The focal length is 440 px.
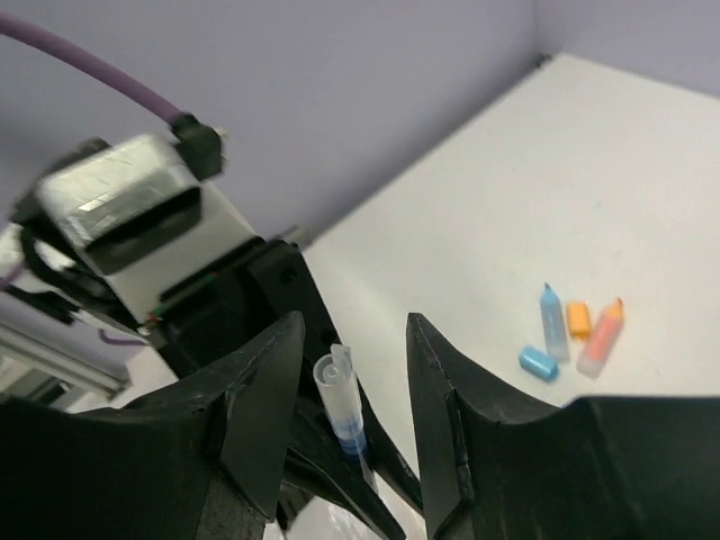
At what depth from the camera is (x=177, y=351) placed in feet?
0.541

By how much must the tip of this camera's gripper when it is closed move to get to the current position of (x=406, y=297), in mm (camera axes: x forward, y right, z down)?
(492, 59, 26)

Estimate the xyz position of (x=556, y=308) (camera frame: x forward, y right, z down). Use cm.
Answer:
(54.4, 23.1, 5.2)

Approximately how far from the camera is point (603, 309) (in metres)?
0.533

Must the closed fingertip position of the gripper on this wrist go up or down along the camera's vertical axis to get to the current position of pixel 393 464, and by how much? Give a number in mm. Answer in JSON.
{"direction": "down", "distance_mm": 61}

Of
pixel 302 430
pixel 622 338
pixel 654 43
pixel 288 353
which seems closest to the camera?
pixel 288 353

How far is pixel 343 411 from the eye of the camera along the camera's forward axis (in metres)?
0.141

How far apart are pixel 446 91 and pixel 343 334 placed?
48.8cm

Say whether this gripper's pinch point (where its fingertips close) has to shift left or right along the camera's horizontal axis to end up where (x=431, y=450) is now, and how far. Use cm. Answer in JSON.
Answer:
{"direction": "right", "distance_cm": 1.8}

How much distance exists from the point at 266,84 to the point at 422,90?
0.965 feet

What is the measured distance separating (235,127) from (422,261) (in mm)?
333

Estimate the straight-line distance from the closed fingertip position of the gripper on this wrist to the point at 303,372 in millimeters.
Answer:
45

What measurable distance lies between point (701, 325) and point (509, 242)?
0.812ft

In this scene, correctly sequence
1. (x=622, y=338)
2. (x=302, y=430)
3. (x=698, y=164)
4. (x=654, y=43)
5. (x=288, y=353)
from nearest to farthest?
(x=288, y=353), (x=302, y=430), (x=622, y=338), (x=698, y=164), (x=654, y=43)

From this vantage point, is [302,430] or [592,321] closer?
[302,430]

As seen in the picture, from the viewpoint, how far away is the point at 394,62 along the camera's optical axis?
716 millimetres

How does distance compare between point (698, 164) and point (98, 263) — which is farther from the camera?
point (698, 164)

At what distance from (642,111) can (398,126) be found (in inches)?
15.50

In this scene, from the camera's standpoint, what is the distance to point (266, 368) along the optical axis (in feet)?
0.334

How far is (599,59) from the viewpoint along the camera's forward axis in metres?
0.785

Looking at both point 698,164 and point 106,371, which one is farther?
point 106,371

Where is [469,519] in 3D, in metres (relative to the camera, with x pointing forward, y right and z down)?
(0.067, 0.015, 0.039)

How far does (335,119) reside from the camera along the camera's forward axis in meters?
0.711

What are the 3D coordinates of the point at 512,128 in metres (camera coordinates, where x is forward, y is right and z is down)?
(0.769, 0.249, -0.241)

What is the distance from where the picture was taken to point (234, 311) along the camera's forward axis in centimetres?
17.0

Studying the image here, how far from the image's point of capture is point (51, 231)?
0.193m

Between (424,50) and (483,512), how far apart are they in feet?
2.582
